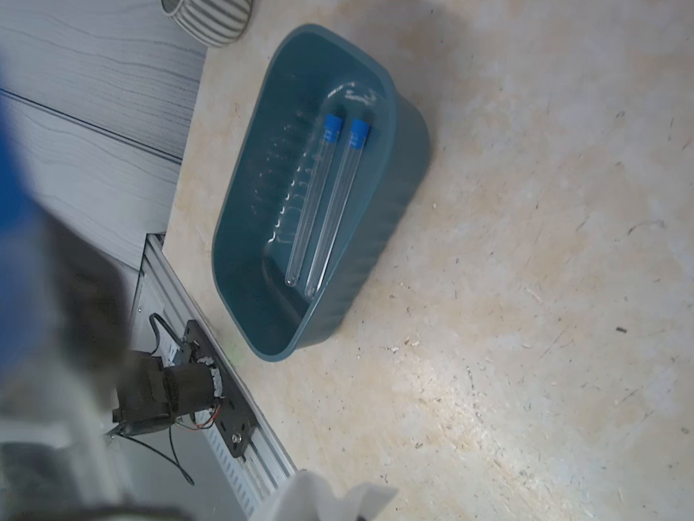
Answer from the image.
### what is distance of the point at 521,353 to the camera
Approximately 0.253 m.

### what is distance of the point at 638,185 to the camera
Approximately 0.219 m.

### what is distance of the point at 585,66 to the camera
Approximately 0.241 m.

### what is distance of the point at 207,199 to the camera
Approximately 0.535 m.

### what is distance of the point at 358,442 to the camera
Approximately 0.344 m.

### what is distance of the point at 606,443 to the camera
Approximately 0.218 m.

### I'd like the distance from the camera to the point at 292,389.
Approximately 0.409 m.

